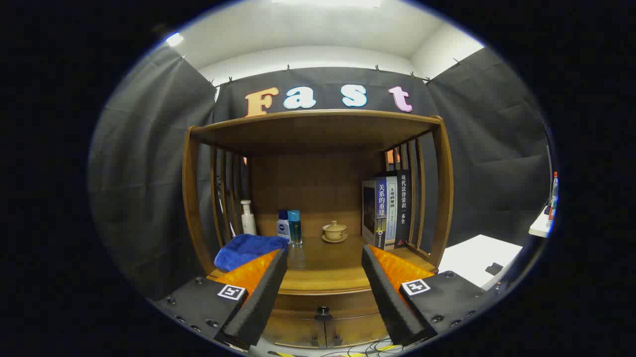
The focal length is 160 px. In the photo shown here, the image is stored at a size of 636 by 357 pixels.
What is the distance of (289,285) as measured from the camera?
29.3 cm

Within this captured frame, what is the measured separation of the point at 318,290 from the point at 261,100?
1251mm

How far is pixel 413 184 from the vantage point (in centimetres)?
42.1

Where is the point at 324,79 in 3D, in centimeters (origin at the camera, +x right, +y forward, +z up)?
(1.5, 99.3, 93.5)

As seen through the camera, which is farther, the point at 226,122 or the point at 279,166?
the point at 279,166

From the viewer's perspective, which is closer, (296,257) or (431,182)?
(296,257)

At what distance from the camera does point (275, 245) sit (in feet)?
1.329

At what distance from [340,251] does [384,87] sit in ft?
4.428

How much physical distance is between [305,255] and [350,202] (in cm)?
29.5

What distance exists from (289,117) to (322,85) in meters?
1.004

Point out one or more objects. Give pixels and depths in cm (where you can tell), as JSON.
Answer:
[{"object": "wooden cabinet", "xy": [318, 198], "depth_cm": 63.6}, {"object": "white pump bottle", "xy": [247, 218], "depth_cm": 50.6}, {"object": "small dark-blue bottle", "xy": [283, 227], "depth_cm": 54.3}, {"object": "small dark round knob", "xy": [323, 311]}, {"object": "soft blue cloth", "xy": [248, 250], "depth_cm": 36.9}, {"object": "saucer", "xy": [340, 240], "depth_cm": 53.8}]

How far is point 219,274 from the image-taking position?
291mm

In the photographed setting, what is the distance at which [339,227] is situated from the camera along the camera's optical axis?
538 millimetres

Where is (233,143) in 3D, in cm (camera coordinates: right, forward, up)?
(-24.6, 39.2, 13.5)

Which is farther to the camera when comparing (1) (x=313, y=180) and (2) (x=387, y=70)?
(2) (x=387, y=70)

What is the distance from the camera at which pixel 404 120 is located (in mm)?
279

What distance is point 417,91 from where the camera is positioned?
1.033 metres

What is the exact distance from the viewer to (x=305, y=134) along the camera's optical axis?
391mm
